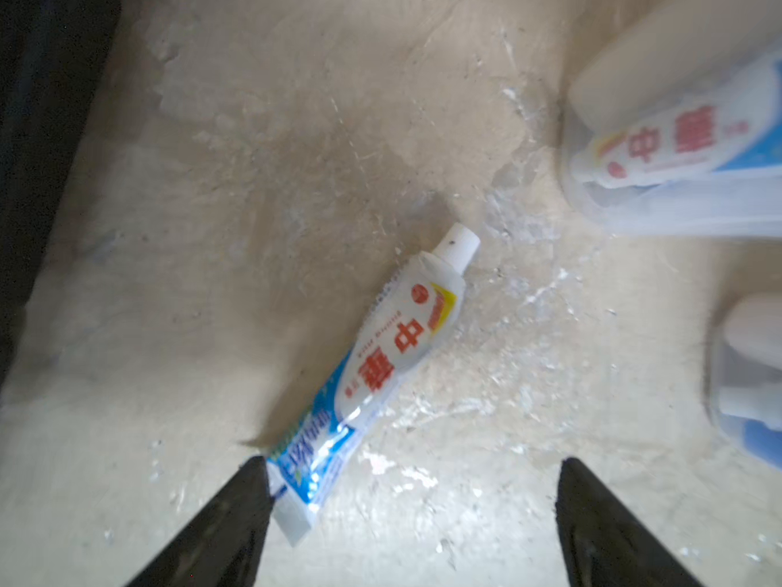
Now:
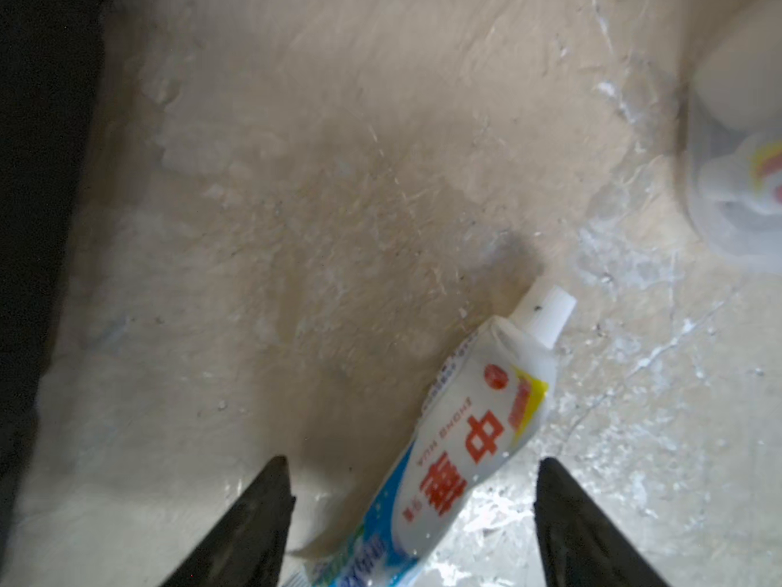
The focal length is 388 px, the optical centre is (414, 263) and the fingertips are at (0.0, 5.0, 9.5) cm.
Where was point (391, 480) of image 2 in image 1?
[336, 371]
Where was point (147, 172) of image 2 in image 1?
[145, 114]
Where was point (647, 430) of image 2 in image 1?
[533, 352]
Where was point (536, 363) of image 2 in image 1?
[449, 281]
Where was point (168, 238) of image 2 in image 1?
[159, 170]
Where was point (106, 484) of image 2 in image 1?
[84, 378]
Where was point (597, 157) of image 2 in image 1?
[501, 142]
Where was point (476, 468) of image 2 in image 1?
[402, 357]
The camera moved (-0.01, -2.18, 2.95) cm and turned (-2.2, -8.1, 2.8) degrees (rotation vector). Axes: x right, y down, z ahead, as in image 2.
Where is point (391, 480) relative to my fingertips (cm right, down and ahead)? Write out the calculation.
Same point in image 1: (336, 371)
Lens distortion: small
Corrected for the turn = (336, 371) rotated by (2.2, 8.1, -2.8) degrees = (397, 356)
Disparity in y = 356 - 480 = -124 px
Pixels from centre = 356 - 263 = 93 px
Depth = (focal length * move down - pixels from centre * move ahead) / disparity = (388 * (-2.18) - 93 * 2.95) / (-124) = (-845.84 - 274.35) / (-124) = -1120.19 / (-124) = 9.0 cm
Right of the camera ~ -0.5 cm
Down from the camera ~ 4.7 cm
From the fingertips = (right, down, depth) - fingertips = (-0.5, 4.7, 9.0) - (0.0, 5.0, 9.5) = (-0.5, -0.3, -0.5) cm
Would closing now pinch that exact spot? yes
